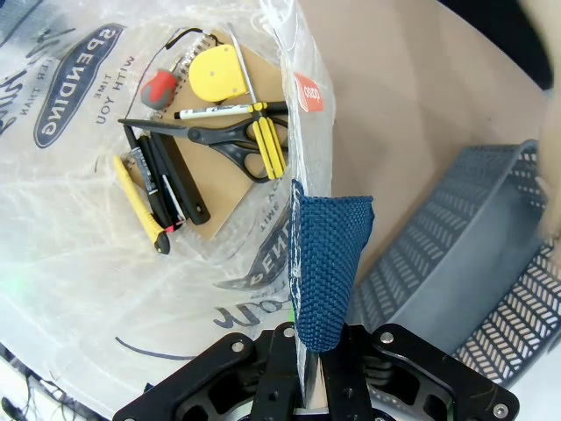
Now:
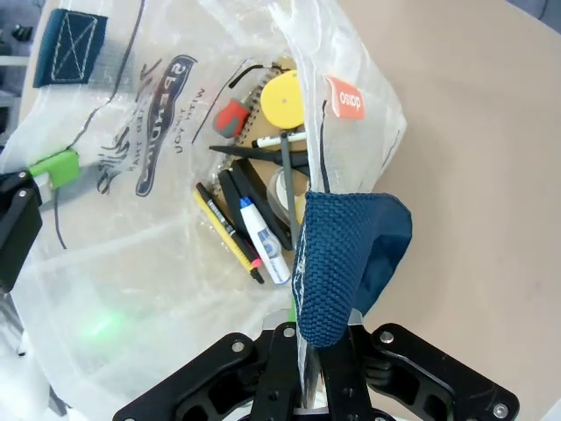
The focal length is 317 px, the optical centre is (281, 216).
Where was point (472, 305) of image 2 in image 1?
hidden
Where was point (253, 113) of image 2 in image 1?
[180, 83]
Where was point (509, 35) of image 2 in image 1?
[454, 47]
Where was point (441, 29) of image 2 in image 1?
[385, 30]
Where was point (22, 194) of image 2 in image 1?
out of view
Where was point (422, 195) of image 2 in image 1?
[338, 187]
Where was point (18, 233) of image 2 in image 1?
out of view
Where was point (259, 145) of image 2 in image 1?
[182, 117]
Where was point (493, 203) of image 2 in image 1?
[410, 204]
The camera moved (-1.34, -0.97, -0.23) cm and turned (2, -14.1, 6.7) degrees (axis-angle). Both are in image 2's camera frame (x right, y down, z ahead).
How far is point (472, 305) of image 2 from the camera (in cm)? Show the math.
Same point in image 1: hidden, so can't triangulate
Depth: about 35.0 cm
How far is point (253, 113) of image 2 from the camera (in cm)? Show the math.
Same point in image 1: (180, 83)
Lens distortion: too large to triangulate
Depth: about 35.1 cm
